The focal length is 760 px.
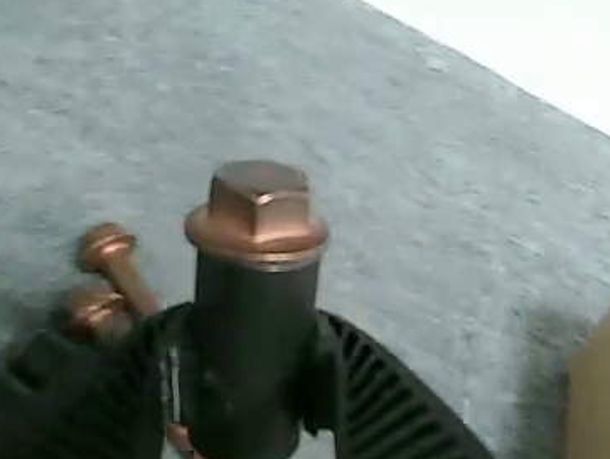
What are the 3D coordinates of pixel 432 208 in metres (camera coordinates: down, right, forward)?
(-0.009, 0.056, 0.337)

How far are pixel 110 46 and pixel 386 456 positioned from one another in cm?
28.4

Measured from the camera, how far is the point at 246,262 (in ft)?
0.371

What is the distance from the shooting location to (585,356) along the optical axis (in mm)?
282

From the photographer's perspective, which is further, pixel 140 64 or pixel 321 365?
pixel 140 64

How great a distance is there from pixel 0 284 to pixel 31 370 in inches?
1.59

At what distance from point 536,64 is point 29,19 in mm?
277

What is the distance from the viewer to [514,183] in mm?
376

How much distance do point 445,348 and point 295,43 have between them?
193 mm

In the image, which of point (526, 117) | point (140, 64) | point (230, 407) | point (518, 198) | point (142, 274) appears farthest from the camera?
point (526, 117)

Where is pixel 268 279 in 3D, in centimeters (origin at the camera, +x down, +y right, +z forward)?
(0.7, -0.5, 11.4)

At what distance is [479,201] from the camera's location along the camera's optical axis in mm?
353

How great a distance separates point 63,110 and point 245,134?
76 mm

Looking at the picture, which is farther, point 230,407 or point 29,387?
point 29,387

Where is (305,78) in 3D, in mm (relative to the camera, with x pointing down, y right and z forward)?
(-76, 0, 376)

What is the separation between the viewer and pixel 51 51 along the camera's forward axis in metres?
0.322

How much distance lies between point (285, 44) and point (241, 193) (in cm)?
29.4

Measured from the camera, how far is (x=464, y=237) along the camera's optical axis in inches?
13.01

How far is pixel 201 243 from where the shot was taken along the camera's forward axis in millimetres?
117

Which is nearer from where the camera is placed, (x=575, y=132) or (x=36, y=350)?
(x=36, y=350)

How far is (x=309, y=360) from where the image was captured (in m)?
0.124

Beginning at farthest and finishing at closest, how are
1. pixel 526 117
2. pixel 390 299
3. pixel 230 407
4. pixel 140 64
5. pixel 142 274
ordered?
1. pixel 526 117
2. pixel 140 64
3. pixel 390 299
4. pixel 142 274
5. pixel 230 407

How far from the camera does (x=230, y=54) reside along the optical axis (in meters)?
0.368
